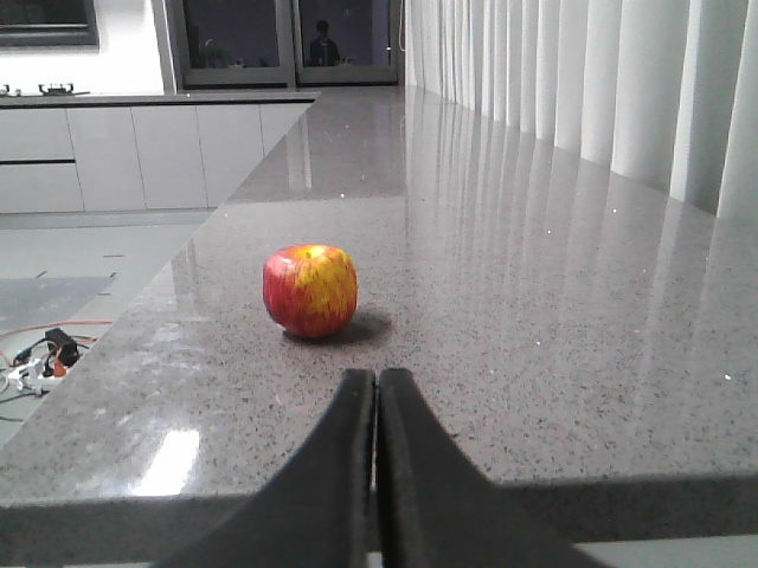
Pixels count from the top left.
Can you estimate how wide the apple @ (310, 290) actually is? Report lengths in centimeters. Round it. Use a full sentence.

Measured across, the apple @ (310, 290) comes to 7 cm.

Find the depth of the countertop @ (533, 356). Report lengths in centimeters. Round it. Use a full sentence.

The depth of the countertop @ (533, 356) is 41 cm.

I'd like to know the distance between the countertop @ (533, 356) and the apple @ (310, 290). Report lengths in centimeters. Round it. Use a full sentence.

The countertop @ (533, 356) and the apple @ (310, 290) sit about 16 cm from each other.

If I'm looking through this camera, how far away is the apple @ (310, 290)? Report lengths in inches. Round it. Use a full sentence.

The distance between the lens and the apple @ (310, 290) is 16 in.

